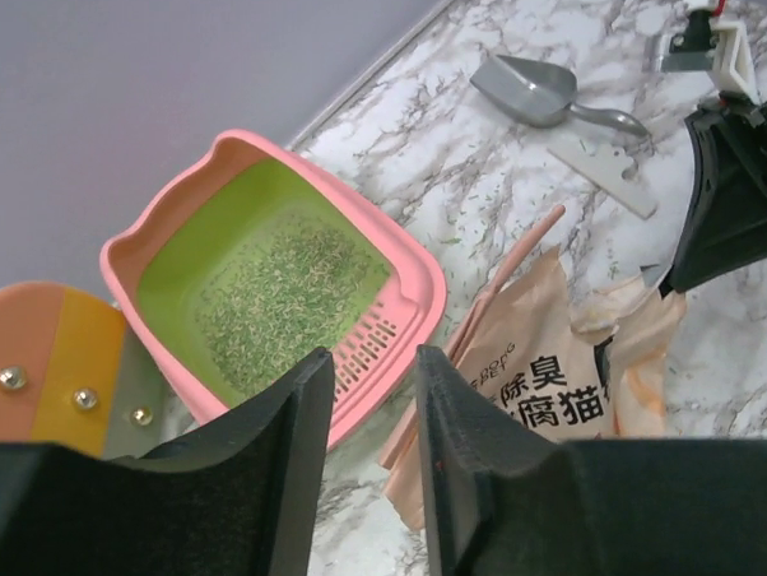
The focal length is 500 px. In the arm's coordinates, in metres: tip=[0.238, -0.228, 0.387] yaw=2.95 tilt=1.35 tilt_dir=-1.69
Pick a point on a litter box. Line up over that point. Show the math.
Litter box: at (413, 264)
Spot straight below the gripper: (503, 482)
Offset right in the image ≈ -0.058 m
Offset up in the image ≈ 0.192 m
Image right, in the arm's axes = (cos(yaw), sin(yaw)) = (cos(2.95), sin(2.95)) = (-0.982, 0.190)
Image up, in the arm's axes = (-sin(yaw), cos(yaw)) = (-0.190, -0.982)
Move = offset right * image right + offset up * image up = -0.058 * (-0.982, 0.190) + 0.192 * (-0.190, -0.982) = (0.020, -0.200) m
New position = tip + move = (0.238, -0.228) + (0.020, -0.200) = (0.258, -0.428) m
Distance to move = sqrt(0.020^2 + (-0.200)^2) = 0.201 m
Lined up before moving (within 0.02 m)? 0.201 >= 0.02, so no
